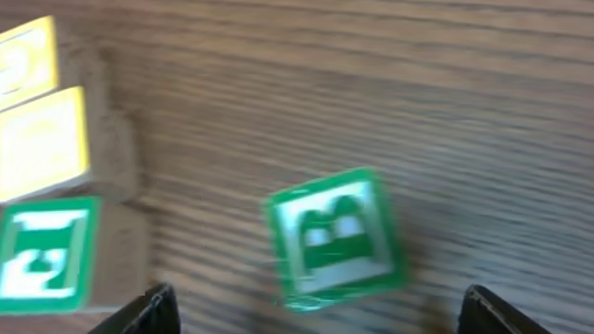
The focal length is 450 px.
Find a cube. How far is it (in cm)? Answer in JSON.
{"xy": [69, 262], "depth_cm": 11.6}
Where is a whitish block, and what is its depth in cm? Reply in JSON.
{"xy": [60, 145], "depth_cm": 12.9}
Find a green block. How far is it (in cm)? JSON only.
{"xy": [327, 215], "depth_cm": 11.0}
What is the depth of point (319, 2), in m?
0.169
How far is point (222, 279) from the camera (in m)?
0.138
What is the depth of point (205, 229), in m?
0.145
